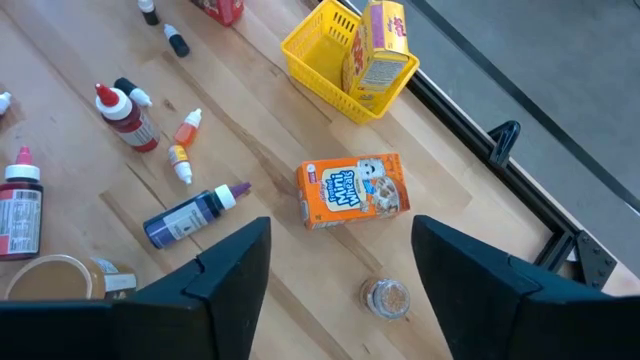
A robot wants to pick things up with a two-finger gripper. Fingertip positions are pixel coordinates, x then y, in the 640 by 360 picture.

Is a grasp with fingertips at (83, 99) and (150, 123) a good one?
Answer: Yes

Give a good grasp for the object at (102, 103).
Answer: [[95, 126], [144, 95]]

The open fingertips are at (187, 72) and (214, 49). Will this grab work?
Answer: No

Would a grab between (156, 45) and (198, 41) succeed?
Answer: Yes

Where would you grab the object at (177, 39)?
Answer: [[163, 49], [189, 37]]

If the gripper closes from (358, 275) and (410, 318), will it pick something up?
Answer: Yes

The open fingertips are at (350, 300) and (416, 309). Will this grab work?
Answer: Yes

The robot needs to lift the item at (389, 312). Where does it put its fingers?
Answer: [[379, 327], [386, 270]]

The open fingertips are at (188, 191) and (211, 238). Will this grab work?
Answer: Yes

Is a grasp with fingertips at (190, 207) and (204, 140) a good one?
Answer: No

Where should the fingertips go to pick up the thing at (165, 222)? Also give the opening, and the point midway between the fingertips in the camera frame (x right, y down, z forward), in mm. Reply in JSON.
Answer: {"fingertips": [[193, 191], [216, 232]], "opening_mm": 55, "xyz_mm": [-131, 40, 374]}

